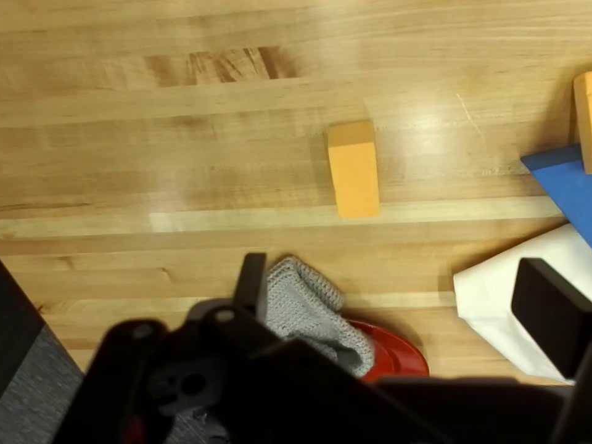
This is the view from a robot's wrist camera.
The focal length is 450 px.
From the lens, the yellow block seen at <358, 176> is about 0.37 m away.
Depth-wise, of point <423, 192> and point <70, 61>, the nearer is point <70, 61>.
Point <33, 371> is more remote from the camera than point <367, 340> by 2.09 m.
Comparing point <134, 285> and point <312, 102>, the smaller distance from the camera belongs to point <312, 102>.
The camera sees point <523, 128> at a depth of 0.37 m.
